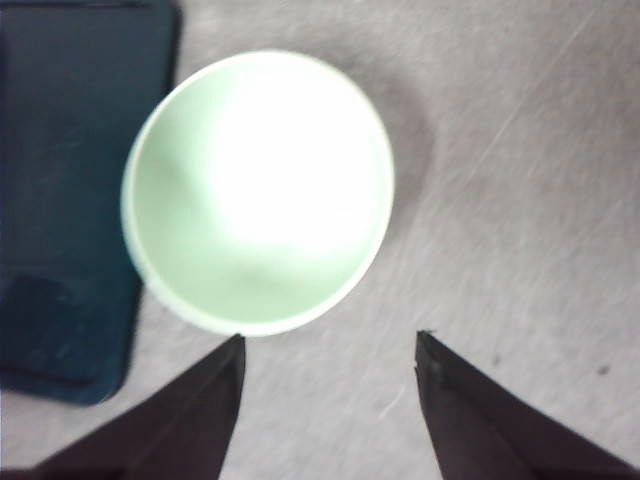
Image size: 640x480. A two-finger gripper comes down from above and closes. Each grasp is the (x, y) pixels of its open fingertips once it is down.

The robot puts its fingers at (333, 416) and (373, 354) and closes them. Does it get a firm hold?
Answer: No

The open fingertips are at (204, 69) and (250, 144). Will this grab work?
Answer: Yes

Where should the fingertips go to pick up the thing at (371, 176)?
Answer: [[200, 329], [233, 268]]

